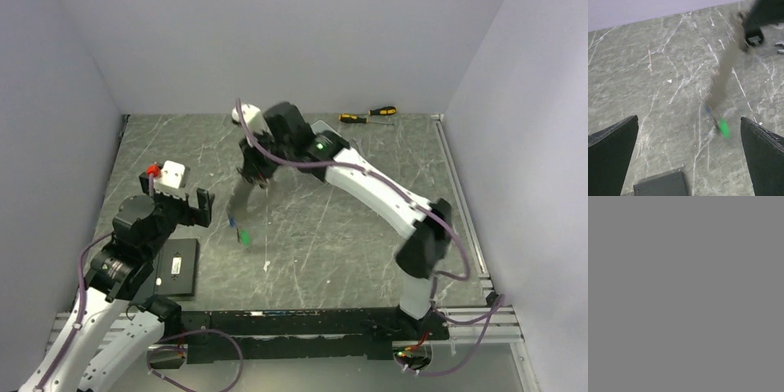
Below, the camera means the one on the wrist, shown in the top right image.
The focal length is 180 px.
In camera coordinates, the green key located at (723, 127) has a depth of 349 millimetres.
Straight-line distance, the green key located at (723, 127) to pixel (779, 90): 211 millimetres.
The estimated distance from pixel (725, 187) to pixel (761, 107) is 205 millimetres.
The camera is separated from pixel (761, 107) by 429 millimetres.
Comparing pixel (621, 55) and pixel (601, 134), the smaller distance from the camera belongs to pixel (601, 134).
